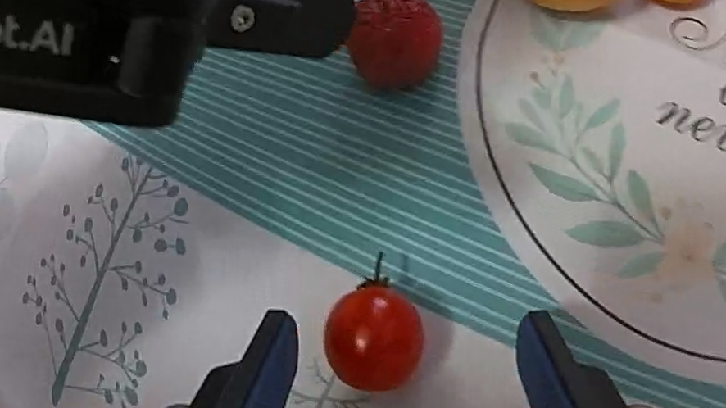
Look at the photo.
How far back from the lens is the stemmed red cherry tomato at (374,327)?
Answer: About 12.5 centimetres
I'm curious how wide the stemmed red cherry tomato at (374,327) is.
Answer: About 2.7 centimetres
